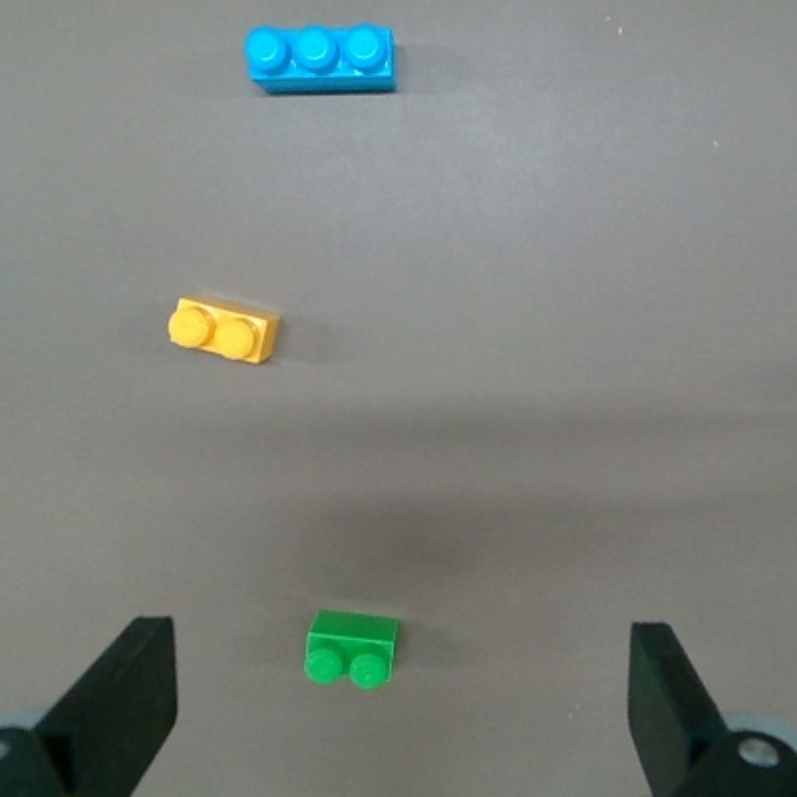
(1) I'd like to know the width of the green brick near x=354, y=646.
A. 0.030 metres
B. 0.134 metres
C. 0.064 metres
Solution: C
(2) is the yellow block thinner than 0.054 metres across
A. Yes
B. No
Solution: A
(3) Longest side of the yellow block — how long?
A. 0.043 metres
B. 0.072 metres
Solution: B
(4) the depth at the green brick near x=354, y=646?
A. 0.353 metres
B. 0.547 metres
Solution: B
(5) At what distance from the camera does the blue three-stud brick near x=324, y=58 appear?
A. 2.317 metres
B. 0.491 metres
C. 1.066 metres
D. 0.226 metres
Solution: B
